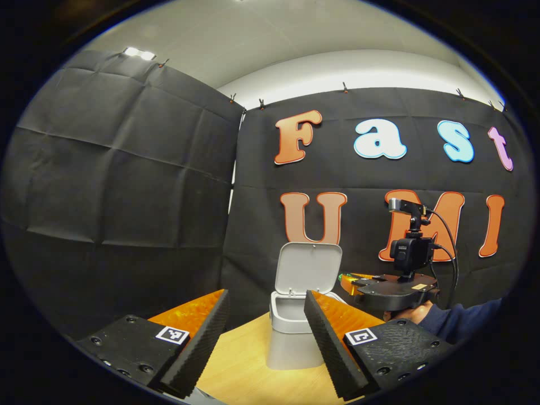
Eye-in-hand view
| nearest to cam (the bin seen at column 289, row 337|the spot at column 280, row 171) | The bin seen at column 289, row 337. |
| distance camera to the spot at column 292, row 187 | 97.8 centimetres. |
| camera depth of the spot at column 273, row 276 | 91.1 centimetres. |
